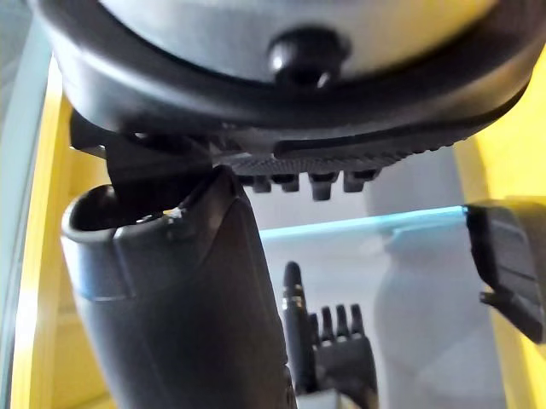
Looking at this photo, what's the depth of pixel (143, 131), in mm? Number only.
60

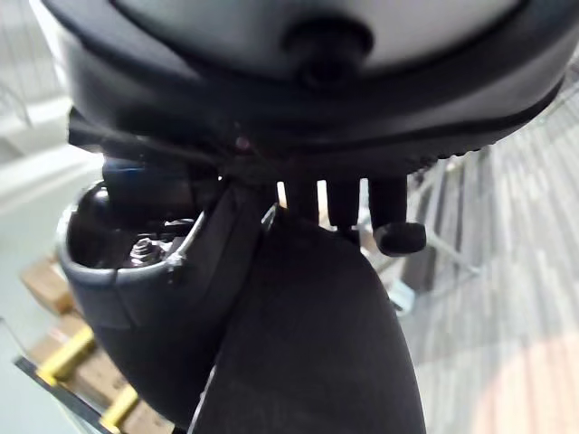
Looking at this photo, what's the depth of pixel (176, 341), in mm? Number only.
62

